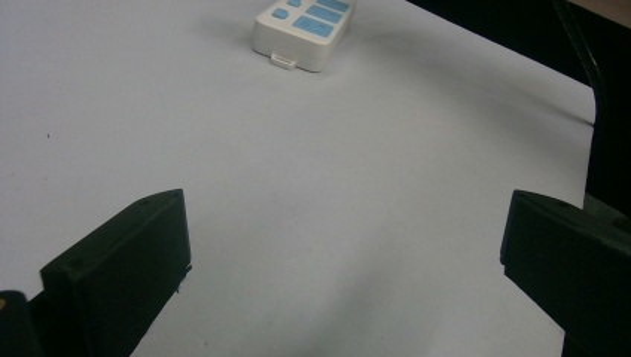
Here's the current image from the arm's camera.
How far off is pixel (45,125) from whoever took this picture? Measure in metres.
0.18 metres
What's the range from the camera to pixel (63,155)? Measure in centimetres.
17 centimetres
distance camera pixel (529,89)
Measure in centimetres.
40 centimetres
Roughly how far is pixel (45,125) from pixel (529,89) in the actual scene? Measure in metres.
0.48 metres
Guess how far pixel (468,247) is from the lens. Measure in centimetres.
20 centimetres
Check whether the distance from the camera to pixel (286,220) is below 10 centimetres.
no
